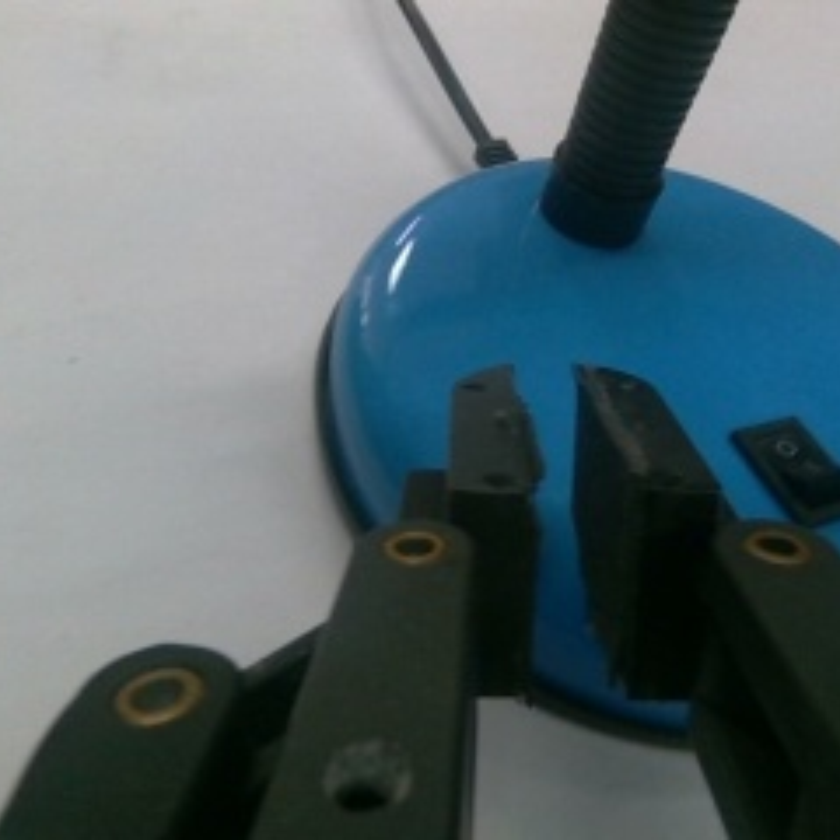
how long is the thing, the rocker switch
1.9 cm
